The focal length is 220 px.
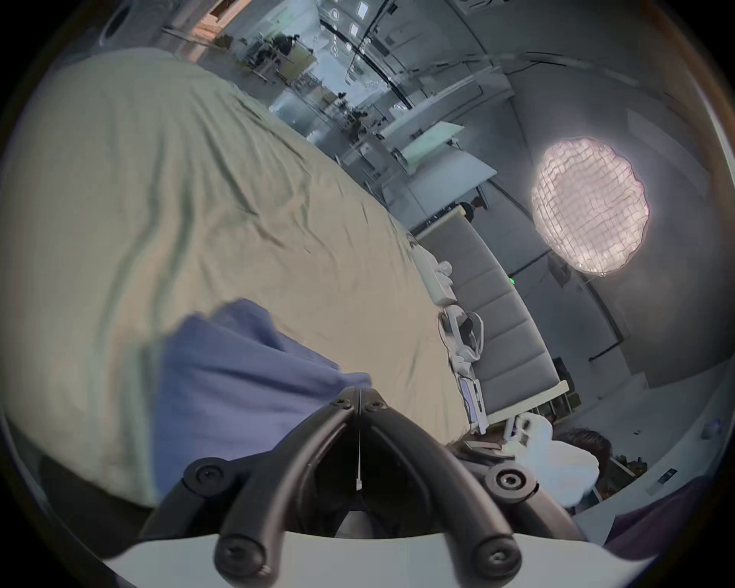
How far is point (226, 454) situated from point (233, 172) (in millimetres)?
421

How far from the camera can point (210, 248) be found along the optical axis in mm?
217

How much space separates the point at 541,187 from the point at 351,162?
3186 millimetres

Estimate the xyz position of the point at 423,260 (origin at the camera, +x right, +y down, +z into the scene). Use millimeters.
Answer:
(257, -157, 973)

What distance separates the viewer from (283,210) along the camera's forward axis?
1.248 ft

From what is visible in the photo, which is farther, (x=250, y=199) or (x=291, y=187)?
(x=291, y=187)

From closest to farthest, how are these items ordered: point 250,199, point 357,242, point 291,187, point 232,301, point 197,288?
1. point 197,288
2. point 232,301
3. point 250,199
4. point 291,187
5. point 357,242

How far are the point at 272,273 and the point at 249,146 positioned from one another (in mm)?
365

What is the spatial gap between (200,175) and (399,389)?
511mm

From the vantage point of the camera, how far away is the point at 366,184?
369.4cm

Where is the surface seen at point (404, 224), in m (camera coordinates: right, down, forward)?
(0.554, -1.079, 3.188)

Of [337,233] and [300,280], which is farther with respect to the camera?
[337,233]

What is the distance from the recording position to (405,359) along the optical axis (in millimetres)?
470

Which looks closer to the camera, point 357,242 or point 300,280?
point 300,280

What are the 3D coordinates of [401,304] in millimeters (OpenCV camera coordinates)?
(95, 28, 613)

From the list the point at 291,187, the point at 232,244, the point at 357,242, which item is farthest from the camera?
the point at 357,242

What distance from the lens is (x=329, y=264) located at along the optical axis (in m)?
0.418

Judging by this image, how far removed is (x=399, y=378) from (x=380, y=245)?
47.1 cm

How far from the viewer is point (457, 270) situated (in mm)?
1122

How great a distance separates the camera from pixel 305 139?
2.495 ft

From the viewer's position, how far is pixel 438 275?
0.960 m

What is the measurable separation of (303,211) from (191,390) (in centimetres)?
40.5

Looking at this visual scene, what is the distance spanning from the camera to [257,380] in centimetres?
18.7
